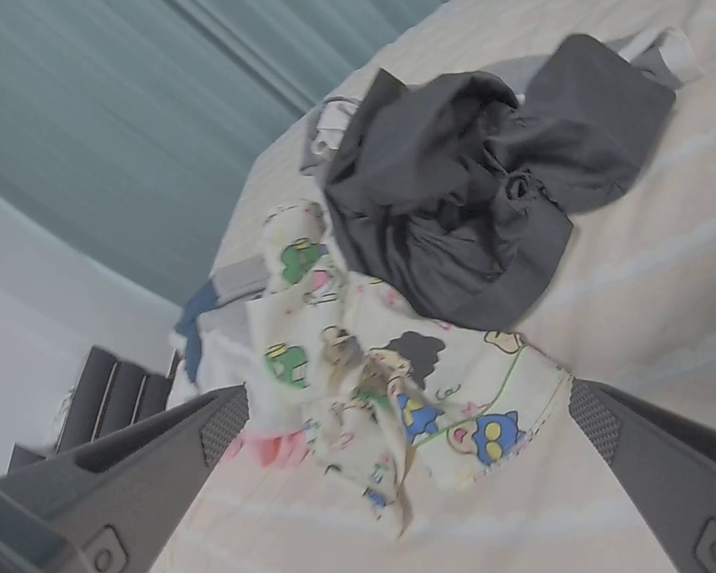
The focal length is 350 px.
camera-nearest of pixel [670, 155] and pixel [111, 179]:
pixel [670, 155]
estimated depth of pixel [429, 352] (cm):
24.9
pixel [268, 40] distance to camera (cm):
98.3
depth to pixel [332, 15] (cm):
92.4
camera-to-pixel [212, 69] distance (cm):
106.1
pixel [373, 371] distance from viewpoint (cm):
27.4
